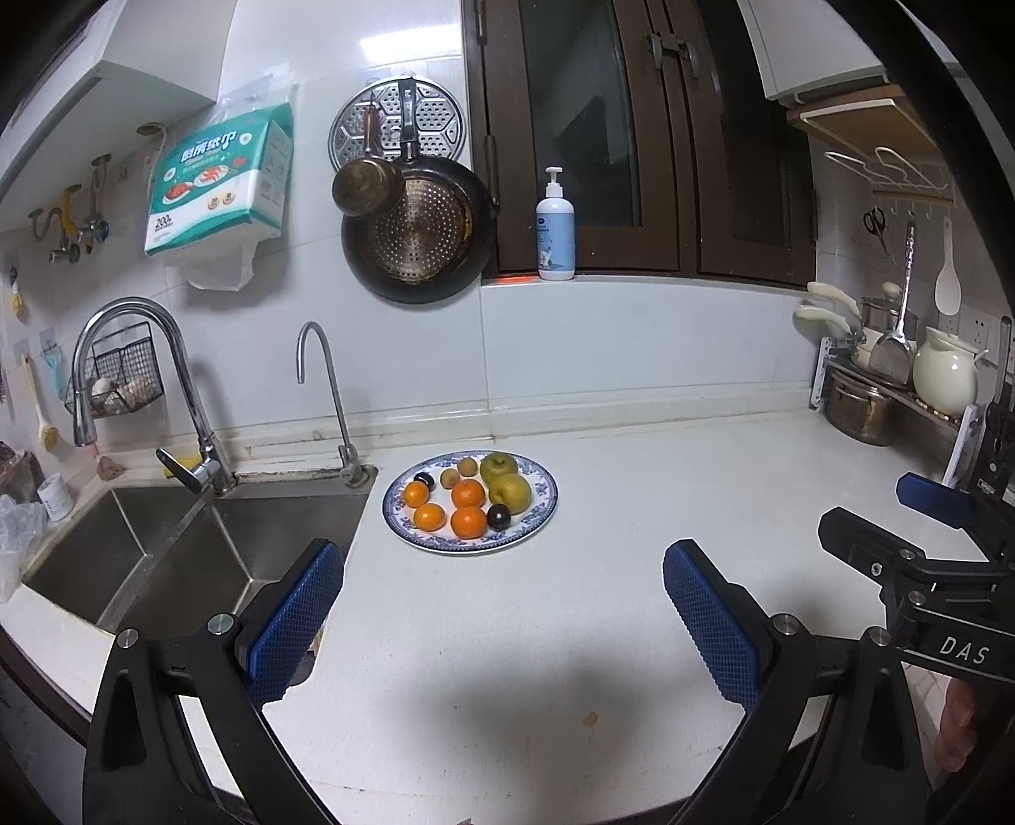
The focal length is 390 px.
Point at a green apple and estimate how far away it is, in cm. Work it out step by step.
Position in the image: (509, 488)
Edge pixels: (492, 481), (530, 503)
Apparent span = √((530 - 492)² + (503 - 481)²) = 44 px
Actual span ≈ 5.1 cm
Depth = focal length · actual span / apparent span = 390 · 5.1 / 44 = 45.2 cm
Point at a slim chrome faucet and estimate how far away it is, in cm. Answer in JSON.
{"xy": [213, 471], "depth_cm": 53.1}
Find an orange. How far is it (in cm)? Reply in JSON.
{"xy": [470, 520], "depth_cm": 41.6}
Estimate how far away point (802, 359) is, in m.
0.66
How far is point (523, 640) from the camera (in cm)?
30.3
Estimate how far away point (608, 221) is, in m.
0.60
